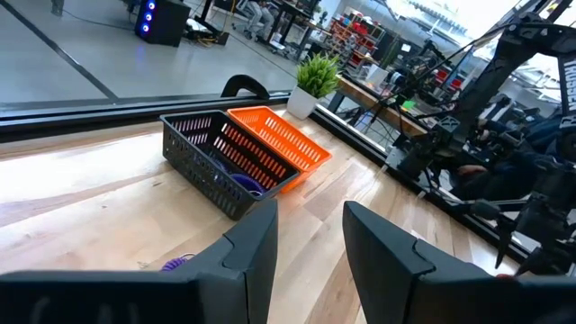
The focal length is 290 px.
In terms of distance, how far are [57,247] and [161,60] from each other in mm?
2974

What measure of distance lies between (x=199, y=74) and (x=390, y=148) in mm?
2595

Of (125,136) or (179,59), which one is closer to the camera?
(125,136)

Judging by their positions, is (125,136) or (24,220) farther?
(125,136)

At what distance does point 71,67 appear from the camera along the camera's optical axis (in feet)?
6.510

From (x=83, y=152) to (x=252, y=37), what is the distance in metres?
4.817

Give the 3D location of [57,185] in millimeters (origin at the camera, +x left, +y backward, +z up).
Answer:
(212, -262, -19)

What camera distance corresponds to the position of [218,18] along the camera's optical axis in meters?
4.235

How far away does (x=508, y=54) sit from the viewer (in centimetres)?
58.0

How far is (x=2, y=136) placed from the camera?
27.2 cm

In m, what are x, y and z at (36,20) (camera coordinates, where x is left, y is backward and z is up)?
(1.993, -2.267, 1.136)

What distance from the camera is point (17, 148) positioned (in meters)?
0.275

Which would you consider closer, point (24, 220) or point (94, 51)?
point (24, 220)

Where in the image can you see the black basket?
(220, 157)

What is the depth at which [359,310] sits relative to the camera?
12.38 inches

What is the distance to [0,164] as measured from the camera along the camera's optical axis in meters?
0.253

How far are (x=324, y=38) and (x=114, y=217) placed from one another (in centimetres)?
397.3

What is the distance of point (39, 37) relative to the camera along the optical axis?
210.9cm
